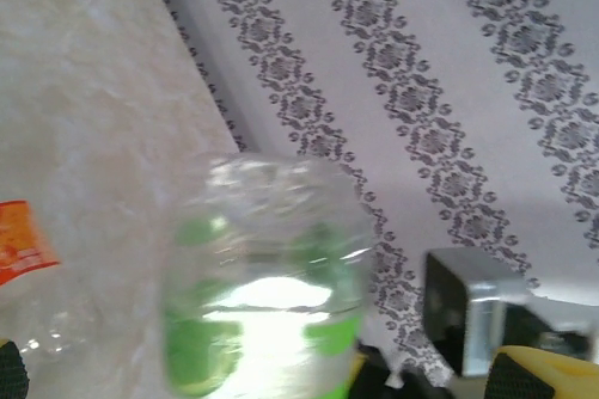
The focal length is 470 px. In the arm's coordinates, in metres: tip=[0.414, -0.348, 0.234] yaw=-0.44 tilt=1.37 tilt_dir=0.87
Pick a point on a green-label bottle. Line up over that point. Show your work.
Green-label bottle: pixel (270, 299)
Spot straight below the gripper: below the image
Error right in the image ≈ 0.013 m
Error up in the image ≈ 0.025 m
Image right, in the arm's axes = (cos(yaw), sin(yaw)) = (cos(-0.44), sin(-0.44)) = (0.905, -0.426)
Image up, in the arm's axes = (-sin(yaw), cos(yaw)) = (0.426, 0.905)
Move = error right * image right + error up * image up = 0.013 * (0.905, -0.426) + 0.025 * (0.426, 0.905) = (0.022, 0.017) m
New position = tip + move = (0.414, -0.348) + (0.022, 0.017) = (0.436, -0.331) m
Distance to move = sqrt(0.022^2 + 0.017^2) = 0.028 m
Lined up before moving (within 0.02 m)? 0.028 >= 0.02, so no
